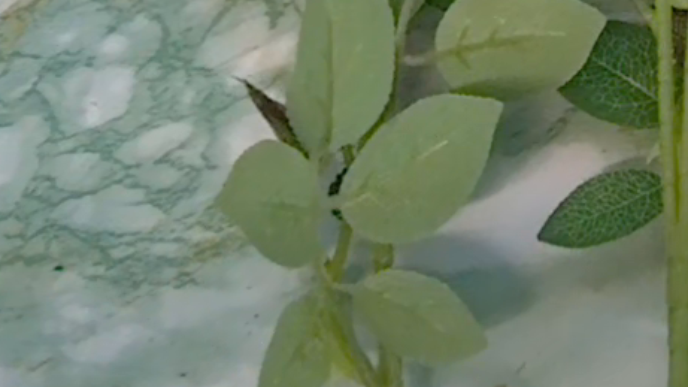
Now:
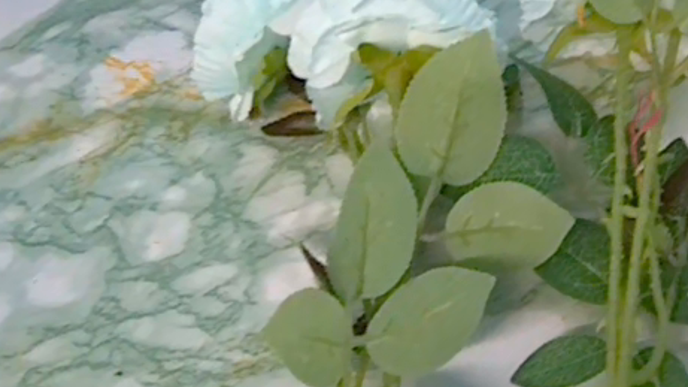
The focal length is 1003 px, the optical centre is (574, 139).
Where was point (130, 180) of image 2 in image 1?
[61, 32]
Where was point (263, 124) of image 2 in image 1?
out of view
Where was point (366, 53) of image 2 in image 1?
out of view
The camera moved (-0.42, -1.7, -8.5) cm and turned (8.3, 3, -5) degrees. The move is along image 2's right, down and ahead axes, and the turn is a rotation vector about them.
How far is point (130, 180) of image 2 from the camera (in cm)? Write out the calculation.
Match in image 1: (61, 32)
Lens distortion: small
Corrected for the turn = (61, 32) rotated by (-8.3, -3, 5) degrees = (3, 129)
Parallax in x = 3 − 130 = -127 px
Pixels from centre = 3 − 574 = -571 px
Depth = (focal length × move right − pixels from centre × move ahead) ÷ parallax = (1003 × (-0.42) − (-571) × (-8.5)) ÷ (-127) = (-421.26 − 4853.5) ÷ (-127) = -5274.76 ÷ (-127) = 41.5 cm
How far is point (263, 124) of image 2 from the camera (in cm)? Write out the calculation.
Match in image 1: out of view, so can't triangulate
Estimated depth ≈ 41.8 cm
